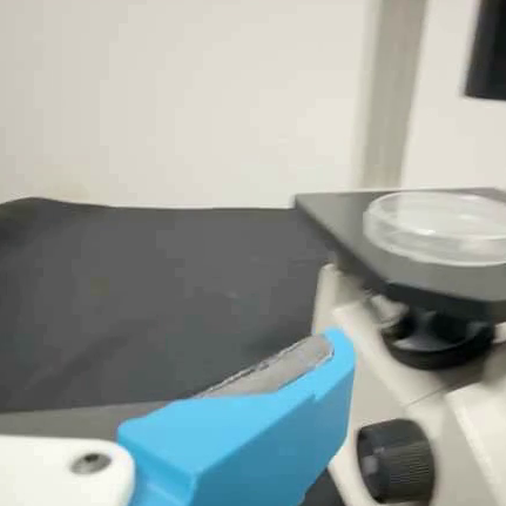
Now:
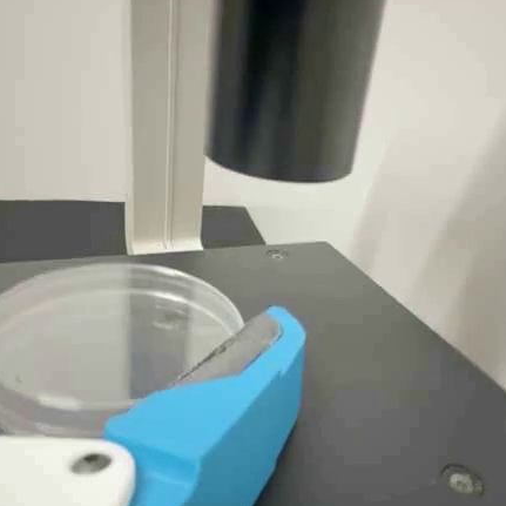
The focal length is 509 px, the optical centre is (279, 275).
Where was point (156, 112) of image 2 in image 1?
[381, 120]
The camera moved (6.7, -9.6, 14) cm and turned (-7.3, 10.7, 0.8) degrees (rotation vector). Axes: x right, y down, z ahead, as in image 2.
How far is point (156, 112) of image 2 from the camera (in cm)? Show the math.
Same point in image 1: (381, 120)
Lens distortion: small
Corrected for the turn = (381, 120) rotated by (7.3, -10.7, -0.8) degrees = (284, 49)
Shift in x = 284 - 156 = 128 px
Pixels from centre = 284 - 279 = 5 px
Depth = (focal length * move right - pixels from centre * move ahead) / shift = (509 * 6.7 - 5 * 14) / 128 = (3410.3 - 70) / 128 = 3340.3 / 128 = 26.1 cm
